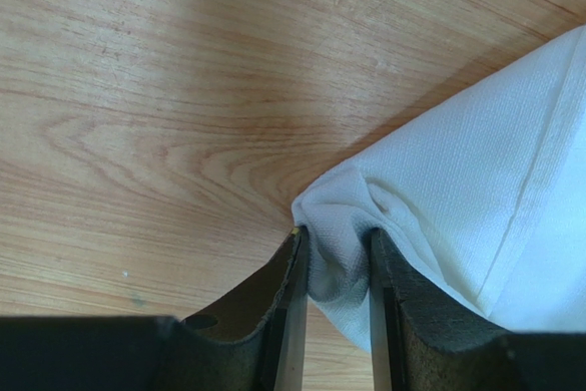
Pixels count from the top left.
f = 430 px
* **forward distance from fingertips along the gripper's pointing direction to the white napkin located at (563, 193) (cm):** 3.0
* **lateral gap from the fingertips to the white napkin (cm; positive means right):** +9.2
